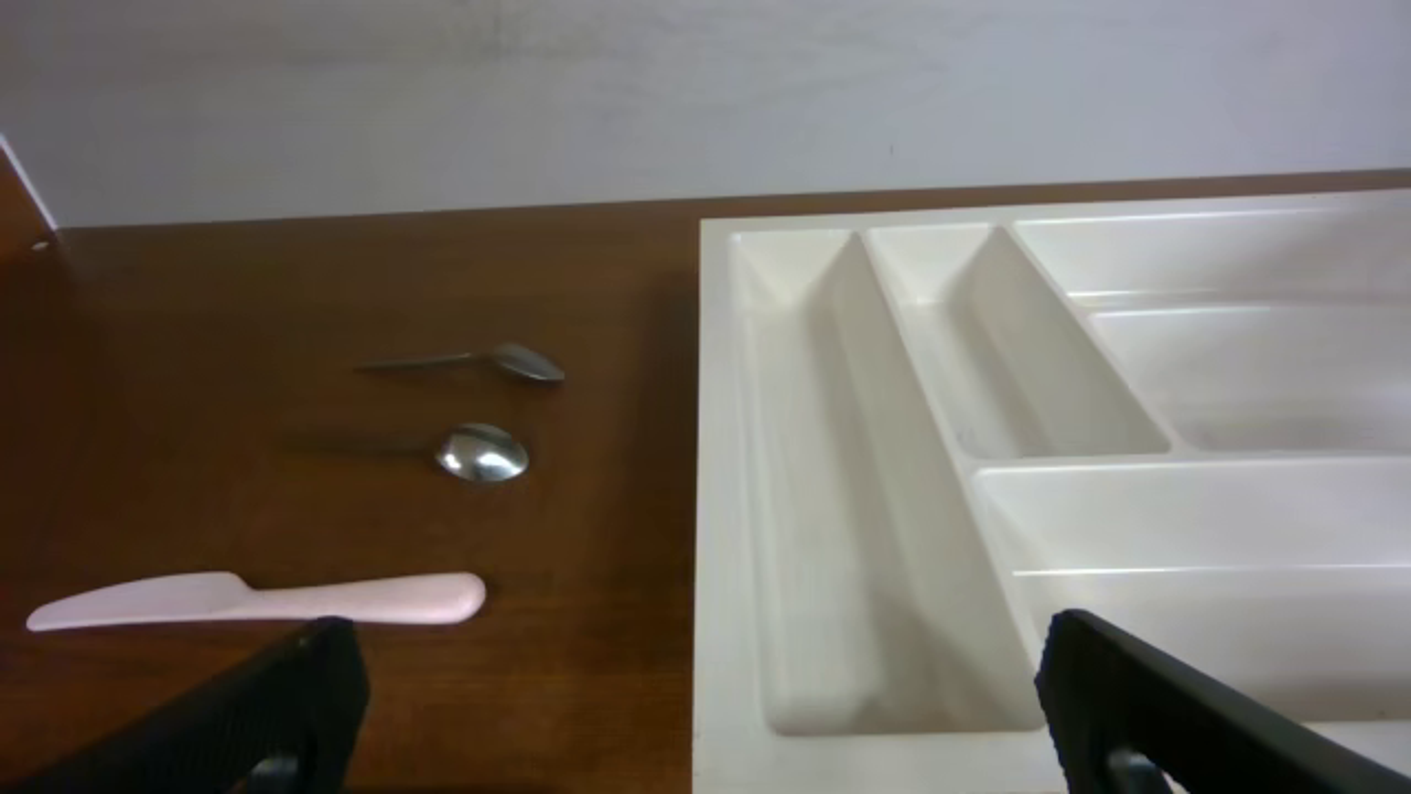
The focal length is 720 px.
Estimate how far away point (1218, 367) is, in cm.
36.0
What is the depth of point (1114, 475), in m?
0.249
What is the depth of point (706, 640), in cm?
19.7
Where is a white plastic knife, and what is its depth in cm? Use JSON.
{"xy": [192, 596], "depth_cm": 27.9}
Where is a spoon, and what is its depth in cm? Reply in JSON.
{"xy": [512, 356], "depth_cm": 39.5}
